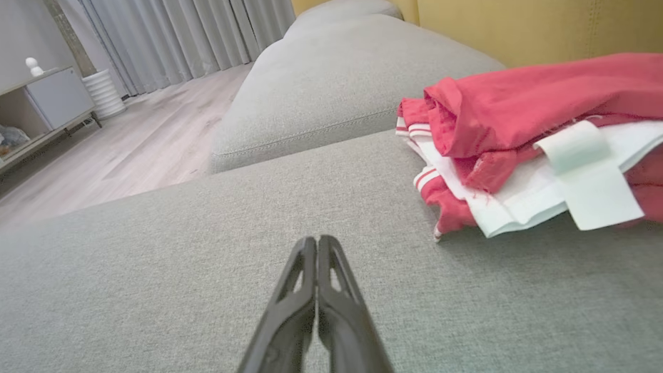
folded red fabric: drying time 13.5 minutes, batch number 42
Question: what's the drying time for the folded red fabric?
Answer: the drying time is 13.5 minutes.

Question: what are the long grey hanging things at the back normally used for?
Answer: they're curtains, used to cover a window and block out light.

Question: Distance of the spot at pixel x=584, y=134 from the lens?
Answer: About 0.176 metres

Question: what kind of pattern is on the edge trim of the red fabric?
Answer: red and white stripes

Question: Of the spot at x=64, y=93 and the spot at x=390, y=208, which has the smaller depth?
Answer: The spot at x=390, y=208

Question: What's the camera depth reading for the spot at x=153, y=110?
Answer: About 2.824 metres

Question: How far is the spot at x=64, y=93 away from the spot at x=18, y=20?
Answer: About 0.783 metres

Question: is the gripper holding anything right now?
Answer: no, its jaws are closed and there's nothing in them.

